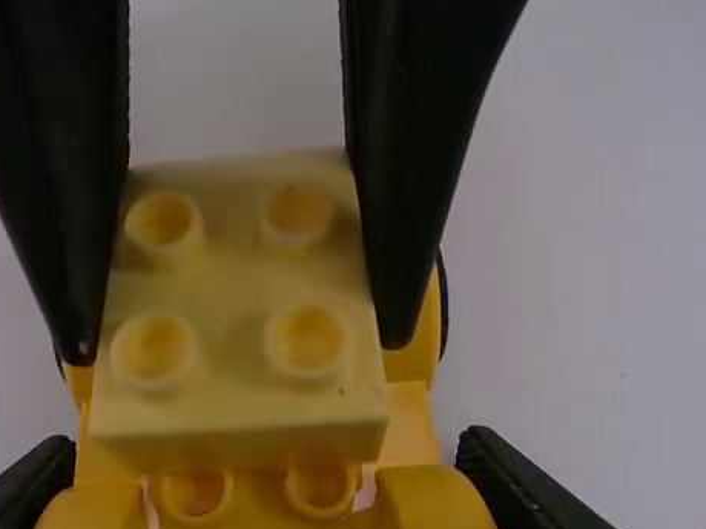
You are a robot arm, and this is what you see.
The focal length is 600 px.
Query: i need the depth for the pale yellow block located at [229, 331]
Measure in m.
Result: 0.069 meters
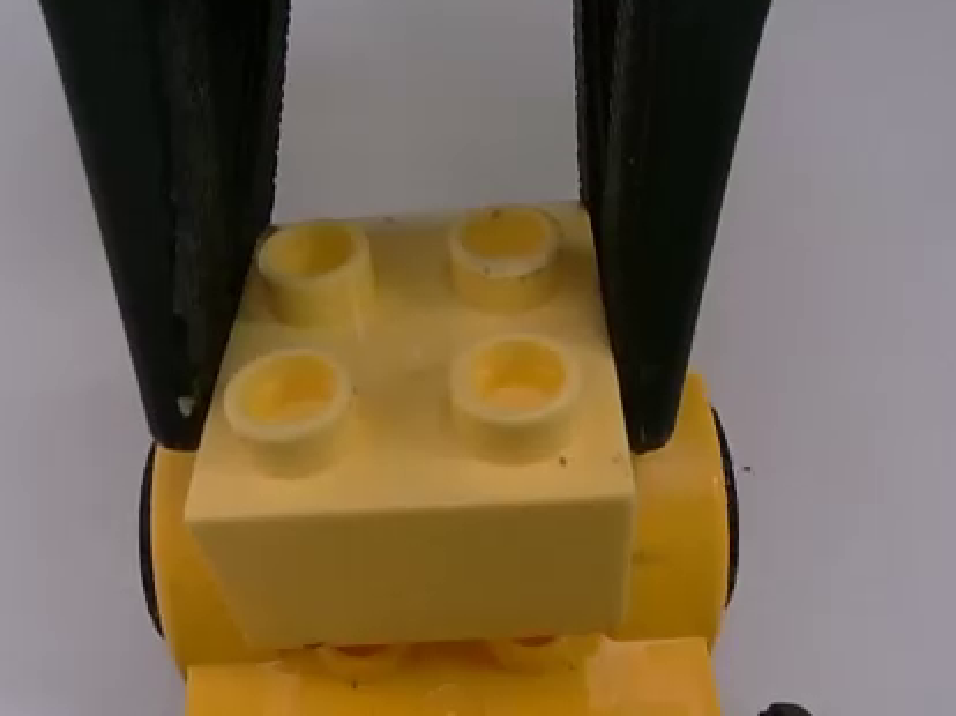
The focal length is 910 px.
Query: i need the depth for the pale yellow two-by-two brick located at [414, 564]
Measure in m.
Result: 0.069 meters
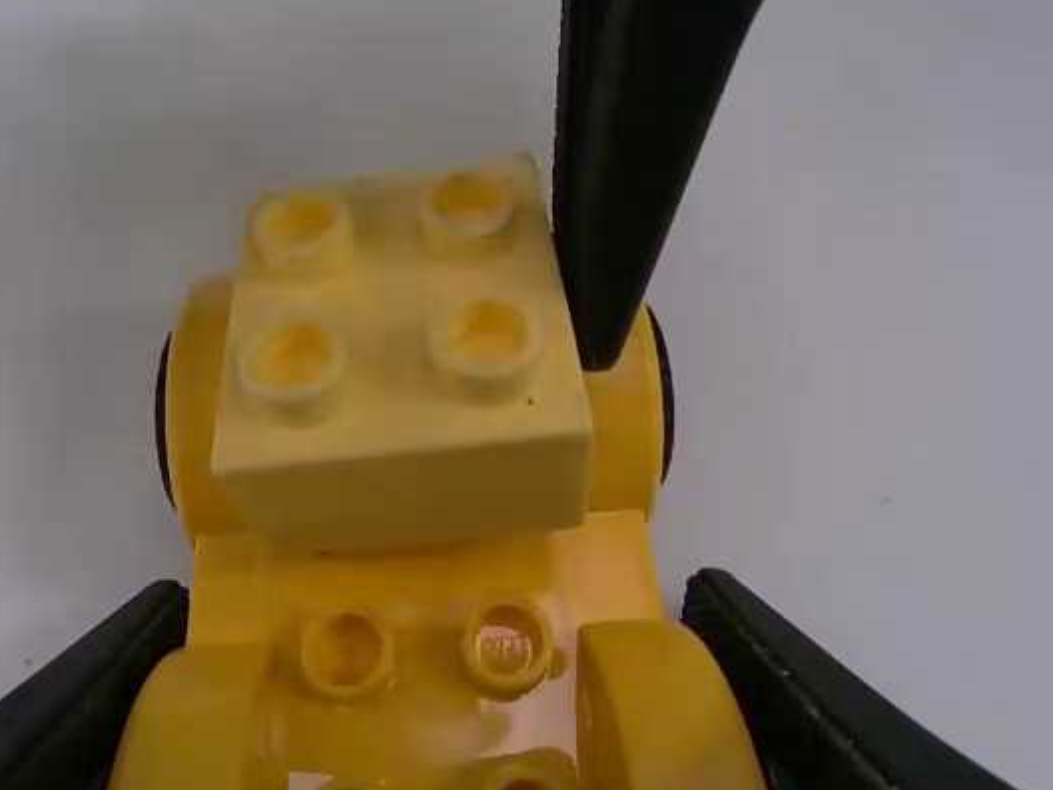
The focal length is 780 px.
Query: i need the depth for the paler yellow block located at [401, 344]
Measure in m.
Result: 0.070 meters
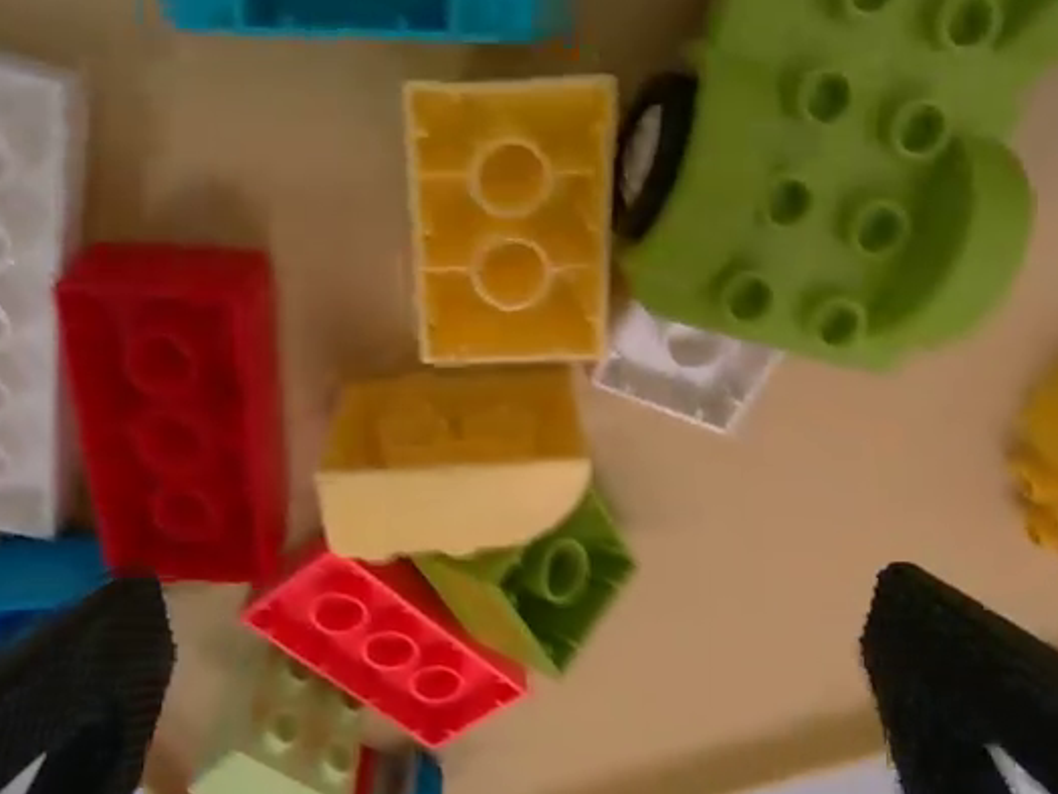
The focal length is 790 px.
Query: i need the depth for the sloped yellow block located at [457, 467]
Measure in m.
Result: 0.142 meters
